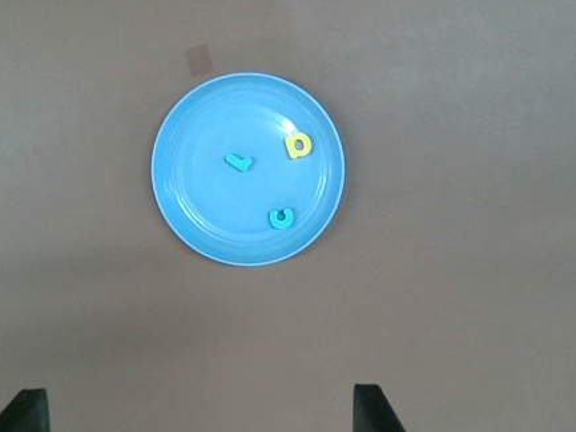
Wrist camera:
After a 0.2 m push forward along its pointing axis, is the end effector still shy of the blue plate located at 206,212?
yes
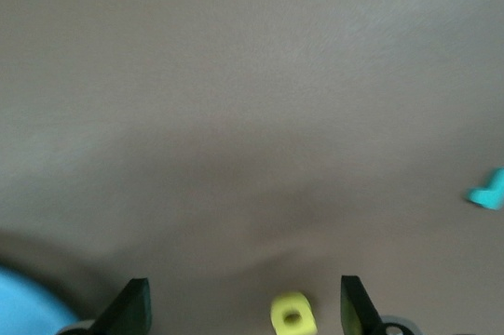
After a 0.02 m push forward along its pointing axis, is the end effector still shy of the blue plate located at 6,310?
yes
